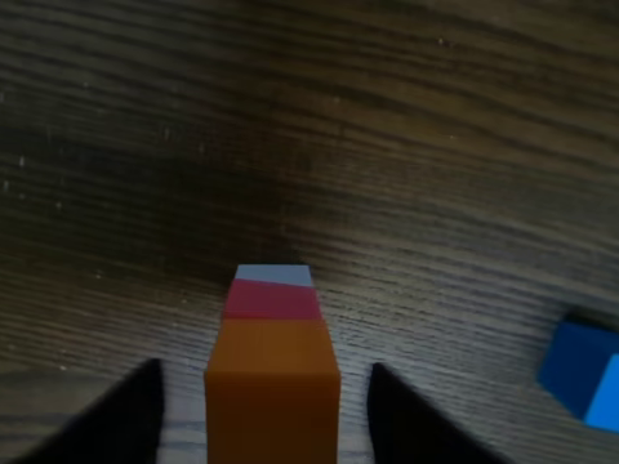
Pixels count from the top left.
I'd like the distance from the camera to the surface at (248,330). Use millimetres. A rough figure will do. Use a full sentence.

In this image, the depth of the surface at (248,330) is roughly 97 mm.

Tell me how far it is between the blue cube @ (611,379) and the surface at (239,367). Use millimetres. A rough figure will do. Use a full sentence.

The estimated distance from the surface at (239,367) to the blue cube @ (611,379) is 129 mm.

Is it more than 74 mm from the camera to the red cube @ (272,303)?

Yep.

